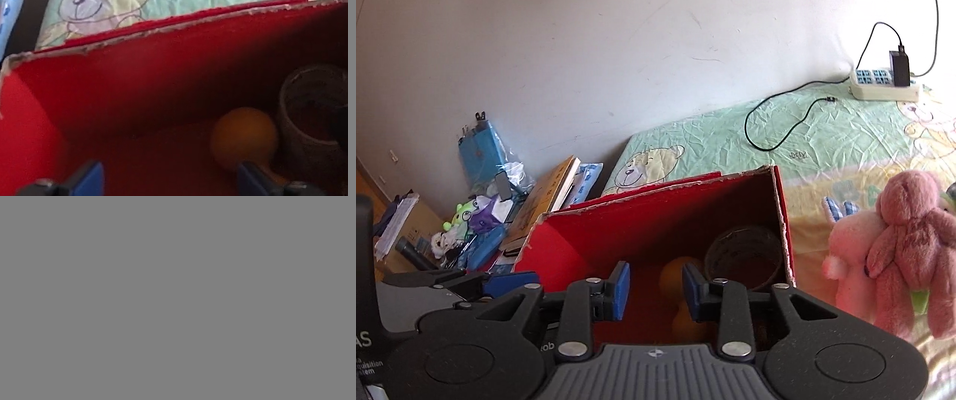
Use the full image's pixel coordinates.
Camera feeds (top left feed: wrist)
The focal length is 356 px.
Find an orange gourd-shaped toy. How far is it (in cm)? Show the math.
Pixel: (243, 137)
Endpoints: (209, 139), (279, 139)
Size in the image = 279 - 209 = 70 px
Actual size: about 5.5 cm
Depth = focal length * actual size / size in the image = 356 * 5.5 / 70 = 28.0 cm
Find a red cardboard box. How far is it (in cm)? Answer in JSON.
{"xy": [46, 108], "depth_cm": 29.9}
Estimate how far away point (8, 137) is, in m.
0.230
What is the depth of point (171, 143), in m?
0.332
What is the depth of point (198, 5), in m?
0.456
